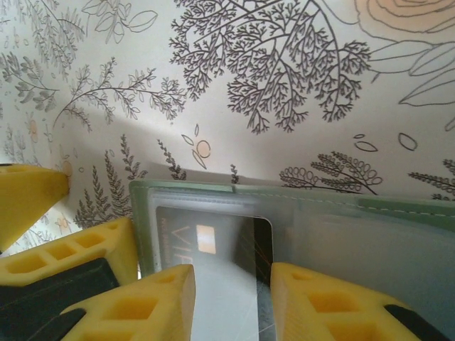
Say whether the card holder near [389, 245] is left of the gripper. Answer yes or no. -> no
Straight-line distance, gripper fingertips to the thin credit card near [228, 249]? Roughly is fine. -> about 2 cm
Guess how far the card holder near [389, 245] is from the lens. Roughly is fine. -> about 8 cm
